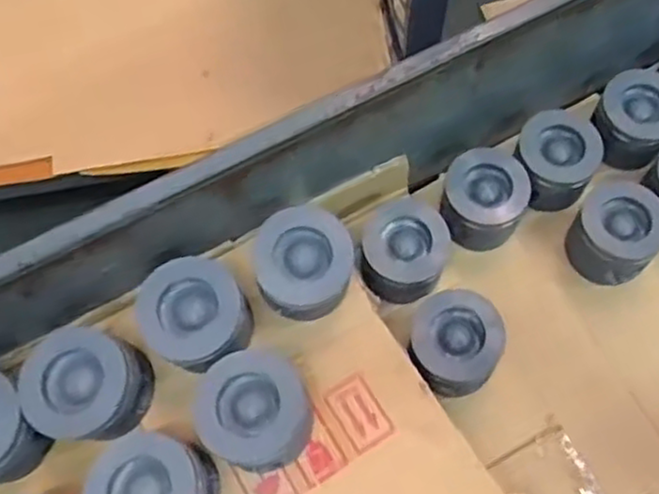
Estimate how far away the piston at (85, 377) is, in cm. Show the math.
Endpoints: (16, 383), (154, 383)
Physical span ≈ 11.7 cm
Apparent span = 154 - 16 = 138 px
Focal length ≈ 720 px
Depth = focal length * physical span / apparent span = 720 * 11.7 / 138 = 61.0 cm
